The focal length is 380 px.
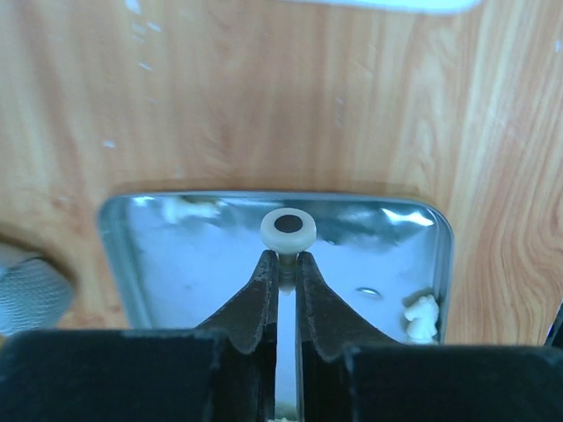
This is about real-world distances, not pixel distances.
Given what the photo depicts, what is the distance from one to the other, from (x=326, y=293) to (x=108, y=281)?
0.632 ft

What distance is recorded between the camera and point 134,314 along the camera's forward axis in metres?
0.25

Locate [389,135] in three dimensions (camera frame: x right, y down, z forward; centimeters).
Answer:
(4.8, -3.3, 16.7)

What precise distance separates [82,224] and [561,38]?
252 millimetres

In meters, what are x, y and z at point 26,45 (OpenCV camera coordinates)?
(-0.123, -0.080, 0.187)

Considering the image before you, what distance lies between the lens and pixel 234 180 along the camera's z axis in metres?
0.19

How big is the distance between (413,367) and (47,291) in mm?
243

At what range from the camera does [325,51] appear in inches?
6.21

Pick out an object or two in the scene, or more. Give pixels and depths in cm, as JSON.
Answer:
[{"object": "cream knight", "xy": [421, 315], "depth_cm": 19.4}, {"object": "shiny silver tray", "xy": [178, 264], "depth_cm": 22.3}]

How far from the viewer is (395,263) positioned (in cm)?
19.1

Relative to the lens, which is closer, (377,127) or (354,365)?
(354,365)

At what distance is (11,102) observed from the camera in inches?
8.01

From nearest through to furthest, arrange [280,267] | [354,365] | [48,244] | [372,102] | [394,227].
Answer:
[354,365]
[280,267]
[372,102]
[394,227]
[48,244]

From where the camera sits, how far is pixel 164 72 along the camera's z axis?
0.582 feet

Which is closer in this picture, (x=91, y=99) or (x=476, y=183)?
(x=476, y=183)

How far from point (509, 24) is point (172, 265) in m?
0.20

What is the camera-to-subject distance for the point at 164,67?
17.6cm

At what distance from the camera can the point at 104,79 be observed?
18.6 centimetres
